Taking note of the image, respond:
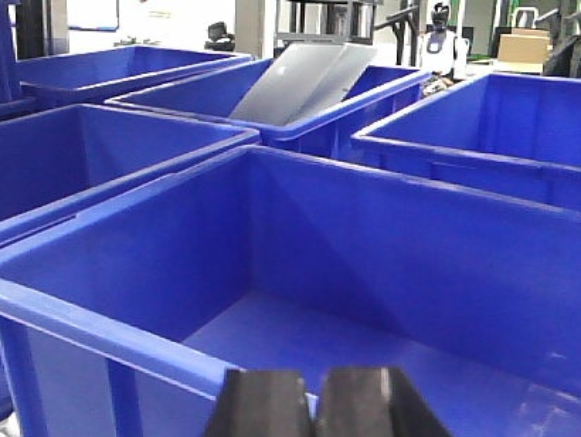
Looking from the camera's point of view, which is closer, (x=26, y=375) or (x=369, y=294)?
(x=26, y=375)

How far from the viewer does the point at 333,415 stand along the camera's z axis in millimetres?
106

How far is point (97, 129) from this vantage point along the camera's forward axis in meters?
0.964

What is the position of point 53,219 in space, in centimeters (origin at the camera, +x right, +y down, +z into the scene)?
(-19.7, 0.1, 58.8)

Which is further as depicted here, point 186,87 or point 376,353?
point 186,87

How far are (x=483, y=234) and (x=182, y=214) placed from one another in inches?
11.15

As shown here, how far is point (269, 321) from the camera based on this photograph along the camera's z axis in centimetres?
73.9

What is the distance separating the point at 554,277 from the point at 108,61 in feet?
3.604

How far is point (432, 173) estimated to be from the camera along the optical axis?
74.9 cm

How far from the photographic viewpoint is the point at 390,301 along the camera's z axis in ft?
2.287

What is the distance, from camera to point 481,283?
0.633m

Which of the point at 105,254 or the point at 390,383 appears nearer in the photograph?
the point at 390,383

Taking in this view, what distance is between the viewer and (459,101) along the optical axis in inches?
43.08

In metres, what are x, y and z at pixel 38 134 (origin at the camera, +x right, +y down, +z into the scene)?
(-0.332, -0.112, 0.939)

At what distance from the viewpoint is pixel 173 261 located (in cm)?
67.3

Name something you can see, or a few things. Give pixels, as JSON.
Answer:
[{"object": "silver tray", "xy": [294, 81]}]

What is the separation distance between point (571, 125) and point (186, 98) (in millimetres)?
619

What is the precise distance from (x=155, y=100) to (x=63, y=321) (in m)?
0.710
